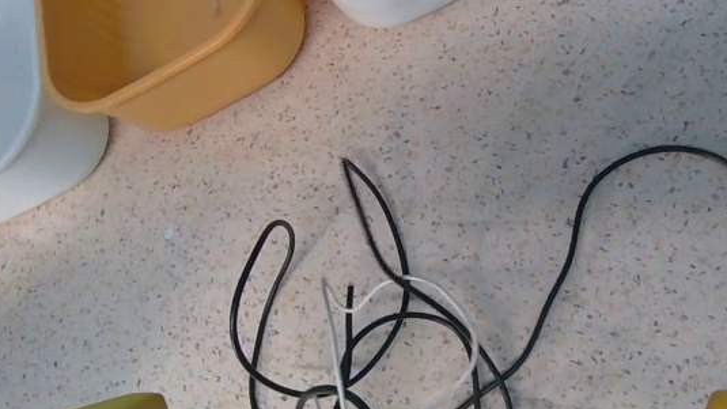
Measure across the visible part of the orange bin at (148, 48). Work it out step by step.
True size ≈ 17.4 cm
Edge pixels: (37, 10), (303, 10)
Size in pixels = 303 - 37 = 266 px
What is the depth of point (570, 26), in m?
0.29
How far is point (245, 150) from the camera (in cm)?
34.4
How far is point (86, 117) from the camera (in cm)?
35.6
